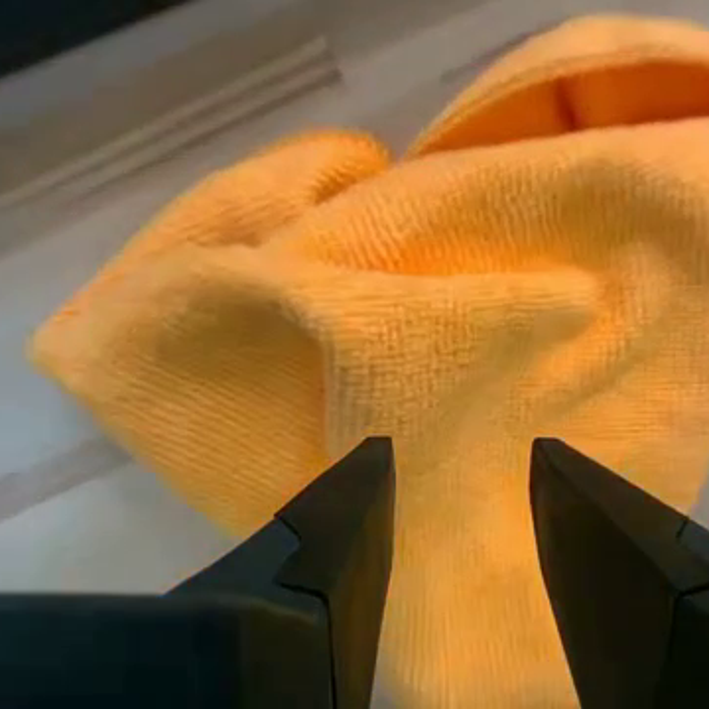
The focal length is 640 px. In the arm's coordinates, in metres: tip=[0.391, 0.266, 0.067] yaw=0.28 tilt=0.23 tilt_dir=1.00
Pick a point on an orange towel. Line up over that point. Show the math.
Orange towel: at (479, 296)
Going straight down, the gripper lands at: (446, 437)
Offset right in the picture: about 0.005 m
Offset up in the picture: about 0.028 m
Picture right, in the arm's axes = (cos(yaw), sin(yaw)) = (cos(0.28), sin(0.28)) = (0.961, 0.276)
Picture up, in the arm's axes = (-sin(yaw), cos(yaw)) = (-0.276, 0.961)
Move = offset right * picture right + offset up * picture up = 0.005 * (0.961, 0.276) + 0.028 * (-0.276, 0.961) = (-0.003, 0.028) m
Target = tip + move = (0.391, 0.266) + (-0.003, 0.028) = (0.388, 0.294) m
Length of the move = sqrt((-0.003)^2 + 0.028^2) = 0.028 m
Already lined up (within 0.02 m)? 0.028 >= 0.02, so no
